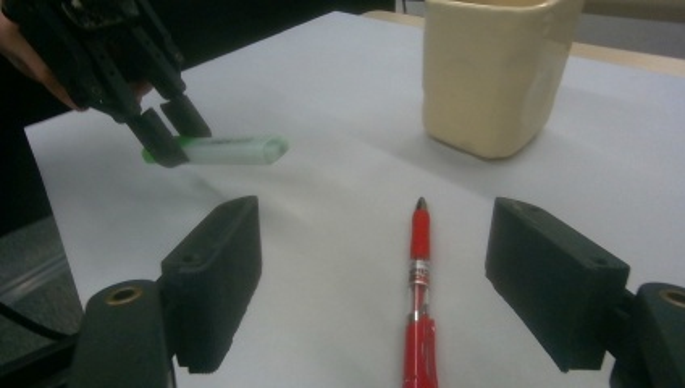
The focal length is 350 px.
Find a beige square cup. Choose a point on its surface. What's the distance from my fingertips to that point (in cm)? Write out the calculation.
Where the fingertips would meet: pixel (369, 214), depth ≈ 11.2 cm
Beige square cup: pixel (495, 41), depth ≈ 21.2 cm
Ahead = object depth - fingertip depth = 21.2 - 11.2 = 10.0 cm
Right of the fingertips ≈ 8.4 cm
Down from the fingertips ≈ -9.9 cm
Straight-line distance = √(ahead² + right² + down²) = √(10.0² + 8.4² + (-9.9)²) = 16.4 cm
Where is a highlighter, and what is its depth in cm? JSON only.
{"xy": [260, 149], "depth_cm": 22.8}
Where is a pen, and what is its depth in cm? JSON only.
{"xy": [419, 337], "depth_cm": 17.0}
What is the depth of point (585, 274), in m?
0.066
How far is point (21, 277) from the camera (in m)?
1.293
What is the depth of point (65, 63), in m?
0.198
